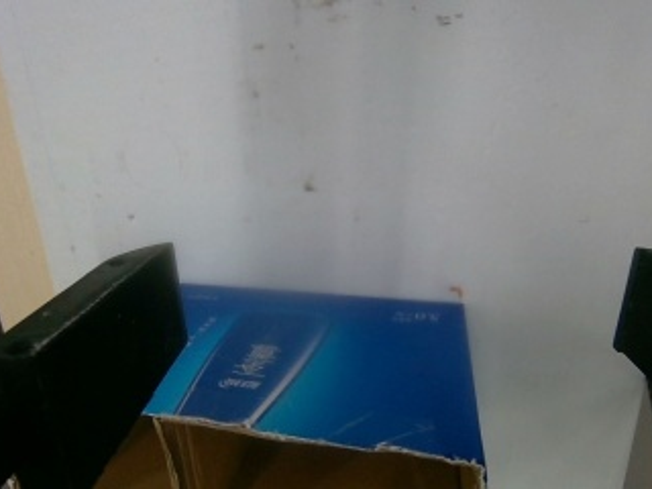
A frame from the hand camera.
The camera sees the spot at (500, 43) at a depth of 27cm.
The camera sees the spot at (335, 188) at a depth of 33cm.
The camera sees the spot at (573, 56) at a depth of 27cm.
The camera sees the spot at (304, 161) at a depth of 33cm.
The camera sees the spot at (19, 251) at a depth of 43cm.
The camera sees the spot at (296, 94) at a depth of 31cm.
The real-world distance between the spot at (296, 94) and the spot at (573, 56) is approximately 18cm.
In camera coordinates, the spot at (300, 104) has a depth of 32cm.
